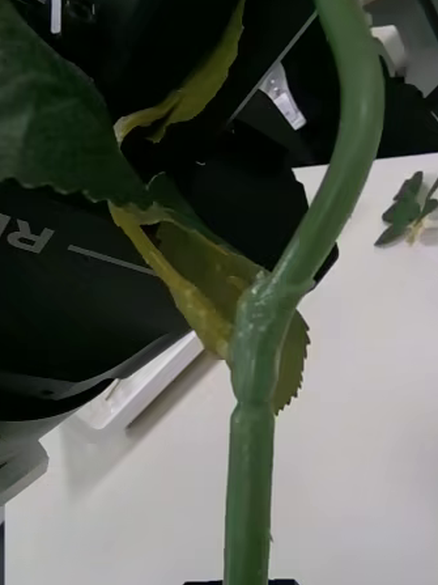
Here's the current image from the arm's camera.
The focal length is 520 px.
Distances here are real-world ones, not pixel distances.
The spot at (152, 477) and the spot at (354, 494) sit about 0.253 m from each other.
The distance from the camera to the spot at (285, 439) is 0.436 m.
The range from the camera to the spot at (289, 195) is 0.131 m.
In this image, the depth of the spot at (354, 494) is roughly 0.345 m.
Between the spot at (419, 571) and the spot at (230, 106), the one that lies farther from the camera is the spot at (419, 571).
